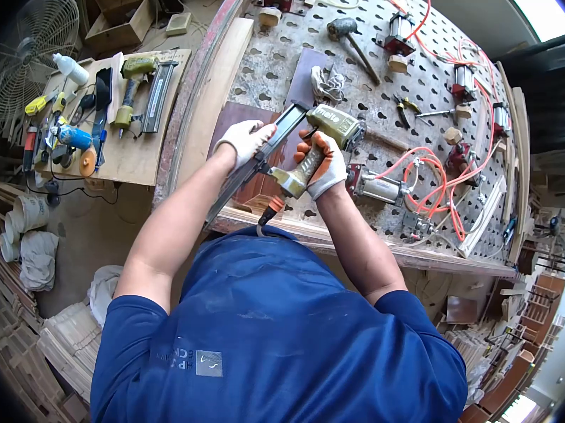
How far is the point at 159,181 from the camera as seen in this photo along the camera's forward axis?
23.26 inches

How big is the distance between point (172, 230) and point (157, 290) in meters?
0.091

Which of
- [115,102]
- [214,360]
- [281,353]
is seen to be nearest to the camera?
[214,360]

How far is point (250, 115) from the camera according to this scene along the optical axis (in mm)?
643

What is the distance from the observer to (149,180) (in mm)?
576

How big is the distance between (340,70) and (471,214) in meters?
1.011

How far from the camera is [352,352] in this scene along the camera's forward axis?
0.166m

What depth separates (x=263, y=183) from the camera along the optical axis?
2.272ft

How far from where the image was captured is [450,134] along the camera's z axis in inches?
27.02

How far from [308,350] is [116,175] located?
2.361ft

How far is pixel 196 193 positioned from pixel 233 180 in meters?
0.116

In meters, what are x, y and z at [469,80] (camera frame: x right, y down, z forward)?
(0.940, -0.663, 0.633)

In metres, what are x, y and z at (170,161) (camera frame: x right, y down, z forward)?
(-0.339, -0.147, 0.581)

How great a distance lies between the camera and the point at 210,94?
59.1cm

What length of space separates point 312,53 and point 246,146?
52.5cm

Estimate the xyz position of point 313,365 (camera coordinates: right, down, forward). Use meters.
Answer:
(0.027, 0.139, 0.160)

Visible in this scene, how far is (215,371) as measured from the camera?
5.45 inches

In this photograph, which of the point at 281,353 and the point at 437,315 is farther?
the point at 437,315

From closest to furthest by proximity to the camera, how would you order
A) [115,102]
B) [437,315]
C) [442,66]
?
[115,102], [442,66], [437,315]

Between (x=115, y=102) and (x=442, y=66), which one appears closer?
(x=115, y=102)

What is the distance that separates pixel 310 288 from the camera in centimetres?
27.7

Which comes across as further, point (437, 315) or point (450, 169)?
point (437, 315)

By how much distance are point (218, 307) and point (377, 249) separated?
0.290 metres
